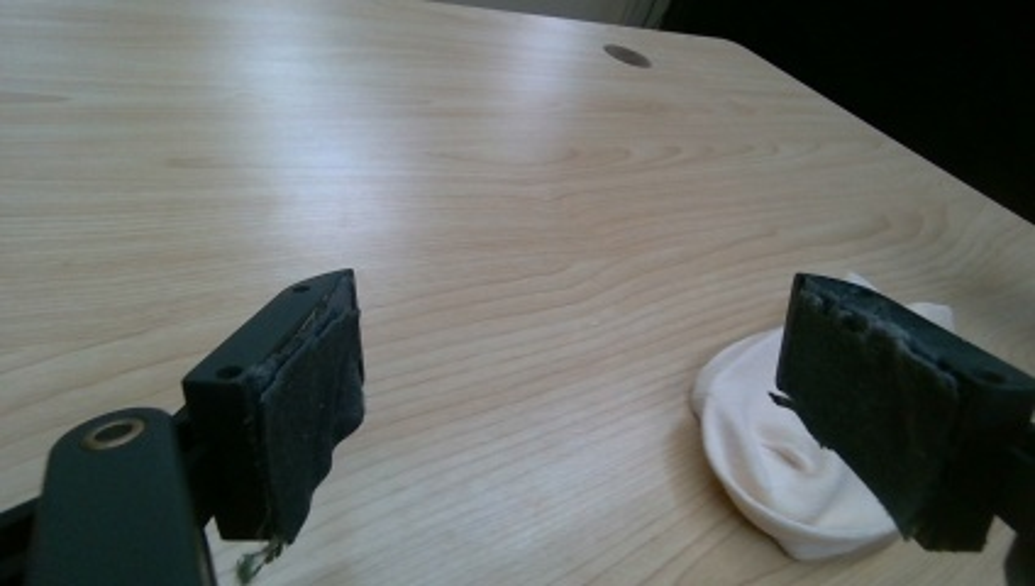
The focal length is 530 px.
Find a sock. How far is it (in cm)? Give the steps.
Position in the image: (757, 440)
Edges: (721, 353), (837, 554)
Span in the image = √((837 − 721)² + (554 − 353)²) = 232 px
Physical span ≈ 7.9 cm
Depth = focal length × physical span / span in the image = 530 × 7.9 / 232 = 18.0 cm
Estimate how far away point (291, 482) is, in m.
0.072
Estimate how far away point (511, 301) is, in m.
0.215
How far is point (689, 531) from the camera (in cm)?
16.3
